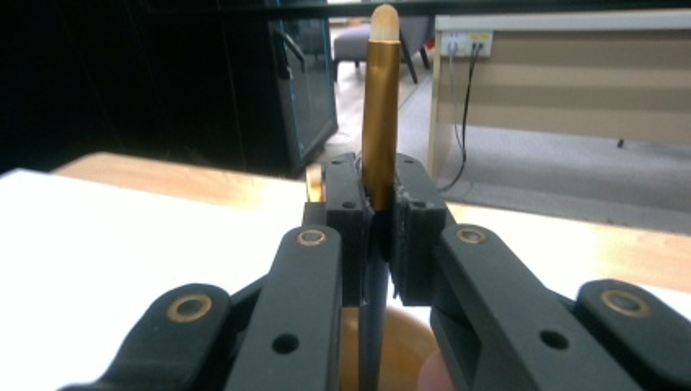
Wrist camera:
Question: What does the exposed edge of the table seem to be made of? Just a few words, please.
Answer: Light-coloured wood or wood laminate

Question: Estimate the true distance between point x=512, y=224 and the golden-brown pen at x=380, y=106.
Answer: 30cm

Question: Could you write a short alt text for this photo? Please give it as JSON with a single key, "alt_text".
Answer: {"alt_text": "A dark robotic gripper holds a slim brush-like object upright over a table with a white surface, with an office-like room behind it."}

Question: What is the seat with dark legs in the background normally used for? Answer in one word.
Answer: Sitting

